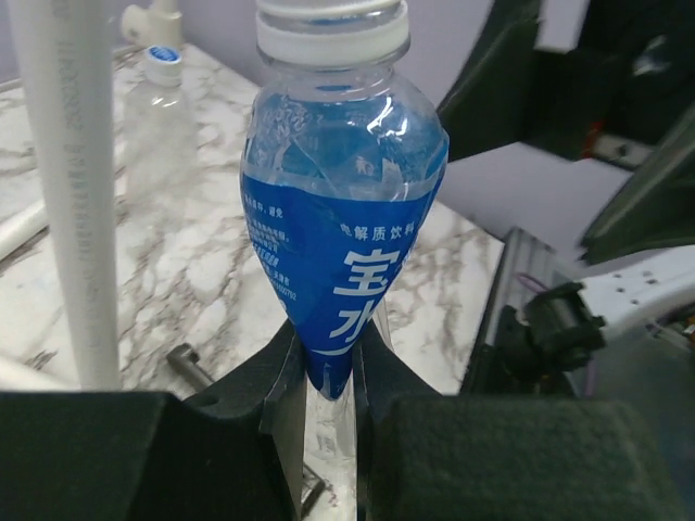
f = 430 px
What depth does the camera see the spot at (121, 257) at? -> About 47.1 centimetres.
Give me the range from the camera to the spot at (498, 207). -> About 78.5 centimetres.
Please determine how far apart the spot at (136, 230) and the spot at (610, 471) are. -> About 54.4 centimetres.
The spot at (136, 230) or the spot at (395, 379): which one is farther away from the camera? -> The spot at (136, 230).
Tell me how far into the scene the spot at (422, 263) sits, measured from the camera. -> About 65.1 centimetres.
